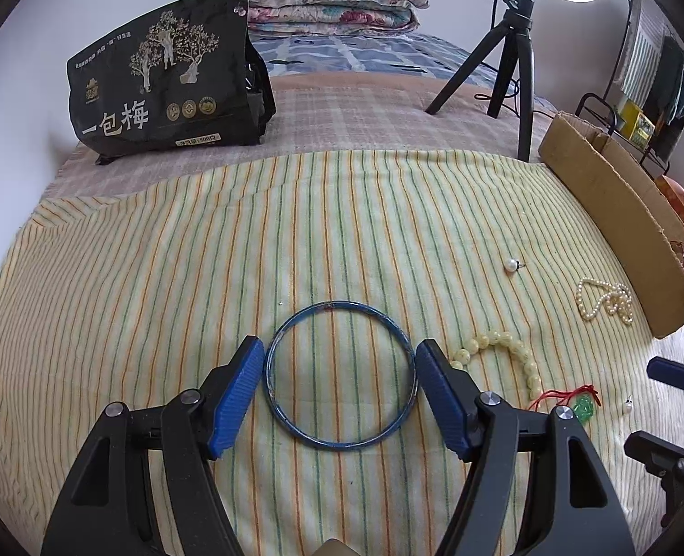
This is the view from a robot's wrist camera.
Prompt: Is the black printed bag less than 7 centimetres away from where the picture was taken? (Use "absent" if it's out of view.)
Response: no

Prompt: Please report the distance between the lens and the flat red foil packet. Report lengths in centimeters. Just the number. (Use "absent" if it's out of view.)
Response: absent

